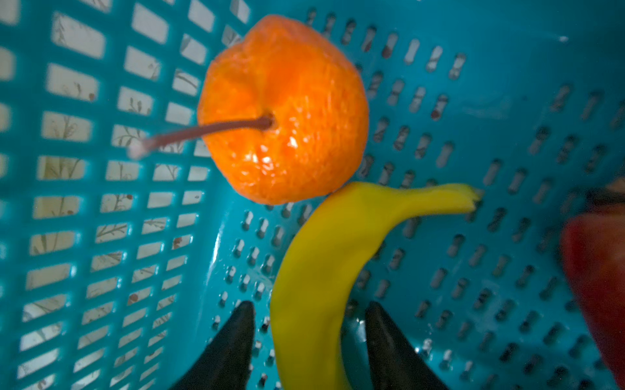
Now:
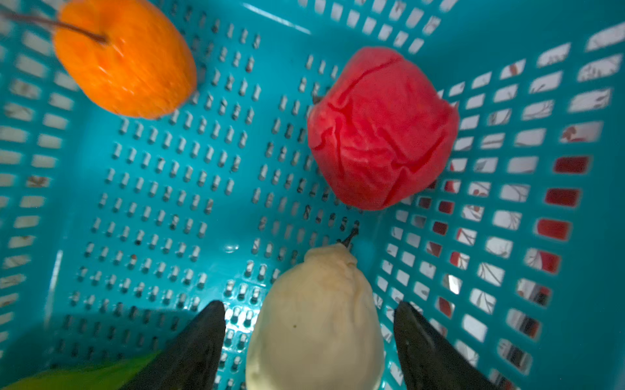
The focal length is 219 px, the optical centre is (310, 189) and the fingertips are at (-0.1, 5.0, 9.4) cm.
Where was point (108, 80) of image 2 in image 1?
[267, 180]
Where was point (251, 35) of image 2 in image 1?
[449, 56]
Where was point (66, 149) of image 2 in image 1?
[201, 224]
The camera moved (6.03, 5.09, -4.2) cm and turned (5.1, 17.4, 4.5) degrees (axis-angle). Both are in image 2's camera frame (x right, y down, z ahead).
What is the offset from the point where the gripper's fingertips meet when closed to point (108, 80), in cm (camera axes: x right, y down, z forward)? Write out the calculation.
Match in image 1: (267, 180)
Lens distortion: small
Corrected for the turn = (267, 180) rotated by (-5.1, -17.4, -4.5) degrees = (191, 206)
Disparity in y = 206 - 80 = 126 px
Pixels from centre = 206 - 189 = 17 px
Depth = (focal length × move down - pixels from centre × move ahead) / disparity = (219 × 5.09 - 17 × (-4.2)) / 126 = (1114.71 - (-71.4)) / 126 = 1186.11 / 126 = 9.4 cm
Right of the camera ≈ -8.6 cm
Down from the camera ≈ -4.4 cm
From the fingertips = (right, down, depth) - fingertips = (-8.6, -4.4, 9.4) - (-0.1, 5.0, 9.4) = (-8.5, -9.4, 0.0) cm
Is that point where the fingertips would close? no
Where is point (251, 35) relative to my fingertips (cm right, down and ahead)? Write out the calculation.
Match in image 1: (449, 56)
Lens distortion: small
Corrected for the turn = (449, 56) rotated by (-5.1, -17.4, -4.5) degrees = (357, 89)
Disparity in x = 357 - 251 = 106 px
Pixels from centre = 357 - 310 = 47 px
Depth = (focal length × move right - pixels from centre × move ahead) / disparity = (219 × 6.03 - 47 × (-4.2)) / 106 = (1320.57 - (-197.4)) / 106 = 1517.97 / 106 = 14.3 cm
Right of the camera ≈ -3.8 cm
Down from the camera ≈ -9.4 cm
From the fingertips = (right, down, depth) - fingertips = (-3.8, -9.4, 14.3) - (-0.1, 5.0, 9.4) = (-3.7, -14.4, 4.9) cm
Is that point where the fingertips would close? no
